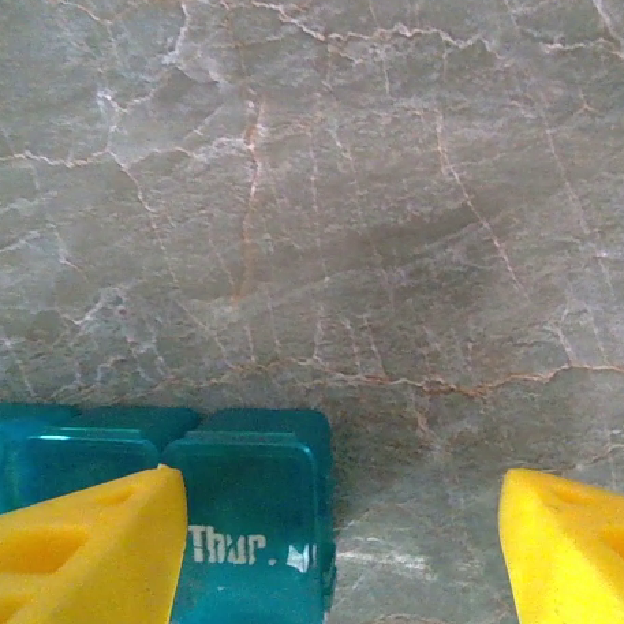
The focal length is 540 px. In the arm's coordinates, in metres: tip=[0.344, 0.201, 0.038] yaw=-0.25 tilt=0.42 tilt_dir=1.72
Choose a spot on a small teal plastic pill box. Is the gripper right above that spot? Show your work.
Small teal plastic pill box: pixel (258, 568)
Where the gripper would land: (360, 452)
Gap right in the image ≈ -0.014 m
Gap up in the image ≈ -0.014 m
Image right, in the arm's axes = (cos(yaw), sin(yaw)) = (cos(-0.25), sin(-0.25)) = (0.969, -0.247)
Image up, in the arm's axes = (-sin(yaw), cos(yaw)) = (0.247, 0.969)
Move = gap right × image right + gap up × image up = -0.014 × (0.969, -0.247) + (-0.014) × (0.247, 0.969) = (-0.017, -0.010) m
New position = tip + move = (0.344, 0.201) + (-0.017, -0.010) = (0.327, 0.191) m
Distance to move = √((-0.017)² + (-0.010)²) = 0.01972 m
Lined up (within 0.02 m)? 0.01972 < 0.02, so yes
